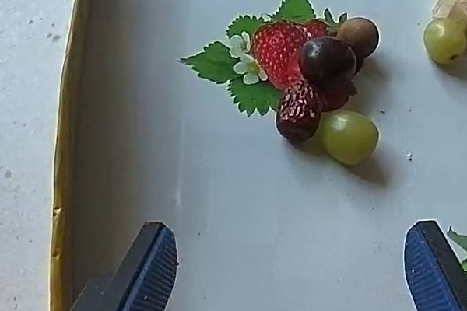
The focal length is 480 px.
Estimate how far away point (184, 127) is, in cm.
21.9
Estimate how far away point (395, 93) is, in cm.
25.2
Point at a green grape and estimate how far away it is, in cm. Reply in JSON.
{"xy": [349, 135], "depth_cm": 21.4}
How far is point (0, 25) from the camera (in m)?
0.216
